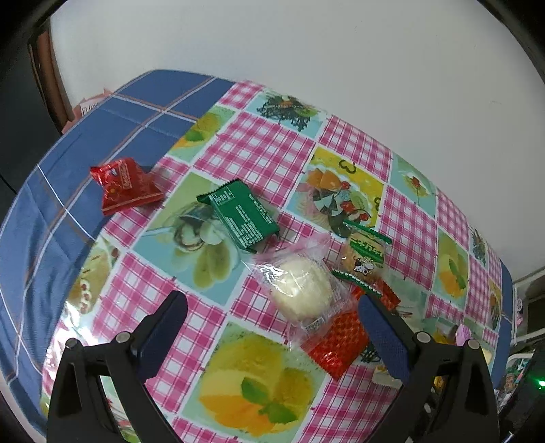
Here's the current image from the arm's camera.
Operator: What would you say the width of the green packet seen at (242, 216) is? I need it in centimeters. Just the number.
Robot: 4.5
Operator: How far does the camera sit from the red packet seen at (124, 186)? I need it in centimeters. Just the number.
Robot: 17.6
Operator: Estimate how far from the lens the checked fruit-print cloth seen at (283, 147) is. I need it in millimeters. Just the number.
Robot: 269
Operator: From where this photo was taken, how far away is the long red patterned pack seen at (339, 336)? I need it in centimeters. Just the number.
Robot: 18.5
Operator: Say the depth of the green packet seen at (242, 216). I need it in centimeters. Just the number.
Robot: 19.8
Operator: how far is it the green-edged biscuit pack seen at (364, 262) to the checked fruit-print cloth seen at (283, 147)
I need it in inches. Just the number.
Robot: 7.2
